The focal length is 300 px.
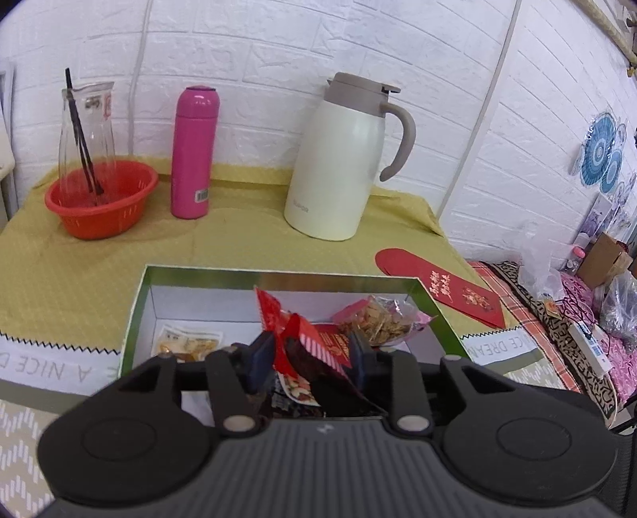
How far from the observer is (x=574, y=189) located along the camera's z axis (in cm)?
78.0

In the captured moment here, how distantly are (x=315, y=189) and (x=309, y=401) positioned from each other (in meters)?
0.324

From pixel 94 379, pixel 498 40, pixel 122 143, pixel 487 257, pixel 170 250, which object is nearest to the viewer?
pixel 94 379

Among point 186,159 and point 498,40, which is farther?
point 498,40

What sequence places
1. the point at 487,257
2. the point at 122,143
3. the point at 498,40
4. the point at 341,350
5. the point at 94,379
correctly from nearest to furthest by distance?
the point at 94,379, the point at 341,350, the point at 122,143, the point at 498,40, the point at 487,257

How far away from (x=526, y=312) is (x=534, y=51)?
66.0 centimetres

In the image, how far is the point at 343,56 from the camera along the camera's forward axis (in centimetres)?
41.0

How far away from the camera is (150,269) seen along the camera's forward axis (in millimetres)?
224

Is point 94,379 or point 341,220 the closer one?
point 94,379

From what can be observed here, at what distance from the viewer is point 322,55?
401 mm

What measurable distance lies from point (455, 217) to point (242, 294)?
609 mm

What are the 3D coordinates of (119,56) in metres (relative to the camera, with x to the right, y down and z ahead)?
(-0.333, -0.331, 0.293)

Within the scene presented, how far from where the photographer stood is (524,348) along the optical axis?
0.380 m

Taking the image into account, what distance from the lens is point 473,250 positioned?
0.806m

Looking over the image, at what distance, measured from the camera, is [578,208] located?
85.8cm

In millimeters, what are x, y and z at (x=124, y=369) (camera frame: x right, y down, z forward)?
(-133, 68, 151)

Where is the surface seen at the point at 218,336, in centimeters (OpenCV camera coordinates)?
(-10.7, 6.9, 26.9)

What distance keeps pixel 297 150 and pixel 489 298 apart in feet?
1.404

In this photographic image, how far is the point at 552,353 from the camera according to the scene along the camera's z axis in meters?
0.518

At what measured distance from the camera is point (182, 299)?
0.252 m

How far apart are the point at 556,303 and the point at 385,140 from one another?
72.3 centimetres

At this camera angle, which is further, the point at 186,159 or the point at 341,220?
the point at 341,220

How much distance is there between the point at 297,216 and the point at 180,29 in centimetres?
37.4
